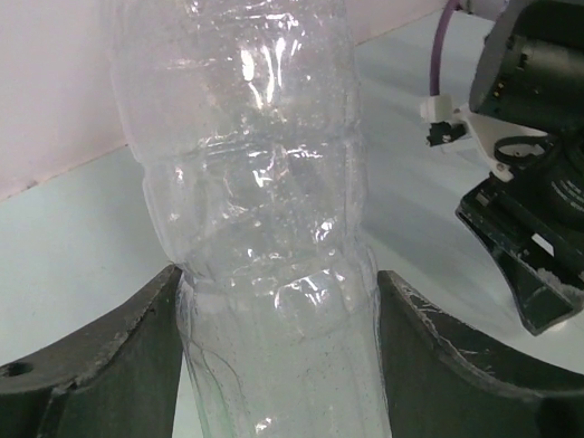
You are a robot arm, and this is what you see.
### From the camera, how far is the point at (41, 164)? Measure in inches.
24.8in

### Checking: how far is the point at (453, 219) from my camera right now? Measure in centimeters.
47.4cm

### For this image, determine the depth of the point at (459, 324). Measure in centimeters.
10.0cm

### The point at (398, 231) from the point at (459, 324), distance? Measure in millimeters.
379mm

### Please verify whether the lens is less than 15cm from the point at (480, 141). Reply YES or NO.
NO

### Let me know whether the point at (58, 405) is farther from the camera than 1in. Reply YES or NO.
YES

